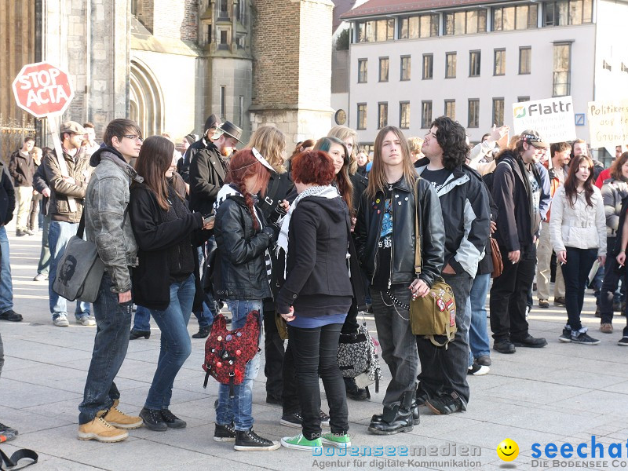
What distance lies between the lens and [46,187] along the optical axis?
12.4 meters

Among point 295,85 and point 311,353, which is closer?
point 311,353

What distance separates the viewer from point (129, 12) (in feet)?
75.2

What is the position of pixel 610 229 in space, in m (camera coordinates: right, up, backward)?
(3.71, 0.07, -12.09)

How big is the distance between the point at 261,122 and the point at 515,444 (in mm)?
25082

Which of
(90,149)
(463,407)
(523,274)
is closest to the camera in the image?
(463,407)

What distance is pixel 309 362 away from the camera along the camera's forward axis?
229 inches

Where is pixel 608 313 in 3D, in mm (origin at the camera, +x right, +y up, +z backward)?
(3257, -863, -10656)

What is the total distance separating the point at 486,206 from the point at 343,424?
83.4 inches

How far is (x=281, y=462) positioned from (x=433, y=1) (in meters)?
67.3

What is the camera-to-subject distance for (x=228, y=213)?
592 centimetres

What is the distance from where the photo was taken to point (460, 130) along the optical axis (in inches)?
276

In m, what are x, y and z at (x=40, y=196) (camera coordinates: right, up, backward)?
(-6.47, 0.92, -22.99)

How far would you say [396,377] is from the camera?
6.38 m

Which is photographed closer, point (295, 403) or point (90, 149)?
point (295, 403)

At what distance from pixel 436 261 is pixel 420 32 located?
66648mm

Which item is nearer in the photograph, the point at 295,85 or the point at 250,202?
the point at 250,202

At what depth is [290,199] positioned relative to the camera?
676 cm

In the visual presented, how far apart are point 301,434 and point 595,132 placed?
11.5m

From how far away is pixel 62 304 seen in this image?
10.4 metres

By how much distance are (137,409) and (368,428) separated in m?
1.68

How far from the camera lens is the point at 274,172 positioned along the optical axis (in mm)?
6527

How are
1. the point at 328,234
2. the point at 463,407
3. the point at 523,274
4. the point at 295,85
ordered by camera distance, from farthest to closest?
1. the point at 295,85
2. the point at 523,274
3. the point at 463,407
4. the point at 328,234
